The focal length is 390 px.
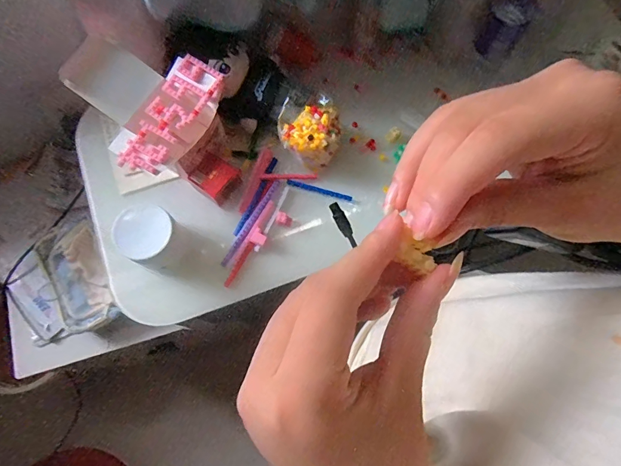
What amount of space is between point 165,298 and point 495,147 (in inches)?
20.66

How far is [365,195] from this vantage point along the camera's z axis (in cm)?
60.5

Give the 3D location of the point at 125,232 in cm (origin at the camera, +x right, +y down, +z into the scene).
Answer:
(-24.4, -0.1, 51.5)

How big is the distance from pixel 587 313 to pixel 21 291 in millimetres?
836

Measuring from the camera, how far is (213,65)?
53.5 centimetres

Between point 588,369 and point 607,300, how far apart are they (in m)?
0.042

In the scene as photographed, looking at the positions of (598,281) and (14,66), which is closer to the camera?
(598,281)

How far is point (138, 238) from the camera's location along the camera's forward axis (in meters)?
0.513

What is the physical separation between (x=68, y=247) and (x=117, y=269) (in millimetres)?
207

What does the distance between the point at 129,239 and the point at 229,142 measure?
19.4 centimetres

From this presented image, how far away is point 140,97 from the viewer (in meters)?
0.534

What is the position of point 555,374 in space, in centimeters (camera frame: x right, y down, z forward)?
(12.0, 7.0, 19.1)

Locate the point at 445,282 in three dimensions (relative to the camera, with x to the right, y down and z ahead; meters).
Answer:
(0.053, 0.019, 0.152)

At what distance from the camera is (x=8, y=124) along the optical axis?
69.5cm

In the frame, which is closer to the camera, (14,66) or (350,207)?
(350,207)

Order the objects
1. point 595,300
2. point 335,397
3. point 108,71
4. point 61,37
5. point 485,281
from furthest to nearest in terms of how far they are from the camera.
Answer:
1. point 61,37
2. point 108,71
3. point 485,281
4. point 595,300
5. point 335,397

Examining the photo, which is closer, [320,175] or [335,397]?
[335,397]

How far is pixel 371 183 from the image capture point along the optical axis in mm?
615

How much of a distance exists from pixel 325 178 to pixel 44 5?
0.528m

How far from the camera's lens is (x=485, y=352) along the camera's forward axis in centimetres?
25.9

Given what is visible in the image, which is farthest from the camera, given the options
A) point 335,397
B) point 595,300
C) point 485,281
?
point 485,281

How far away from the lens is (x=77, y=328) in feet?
2.182

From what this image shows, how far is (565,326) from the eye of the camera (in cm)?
20.9
